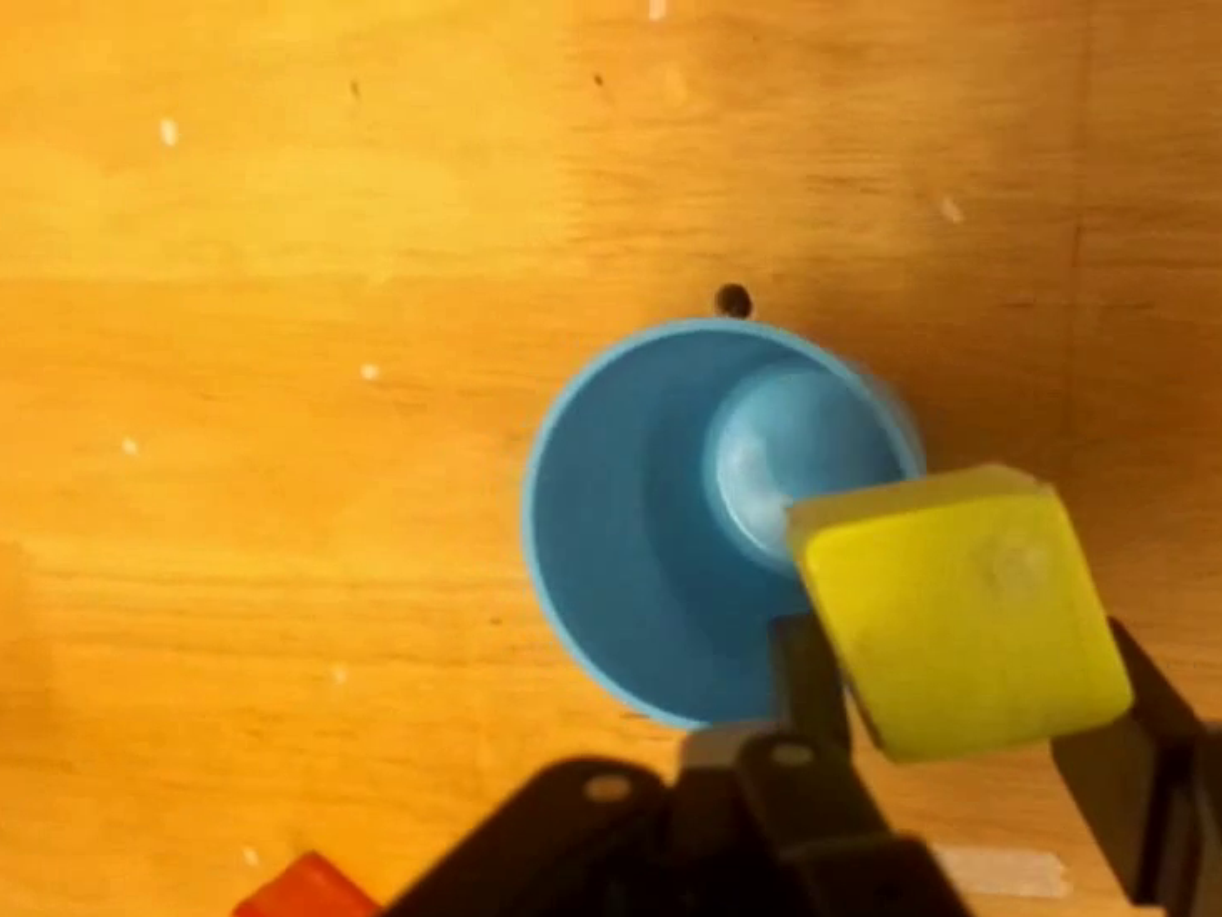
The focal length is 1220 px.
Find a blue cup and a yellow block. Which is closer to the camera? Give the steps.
Blue cup: pixel (713, 423), depth ~ 28.6 cm
Yellow block: pixel (944, 570), depth ~ 14.5 cm
Depths: 14.5 < 28.6
Closer: yellow block
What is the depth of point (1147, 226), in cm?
26.3
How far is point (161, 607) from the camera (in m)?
0.363
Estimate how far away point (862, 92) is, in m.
0.273
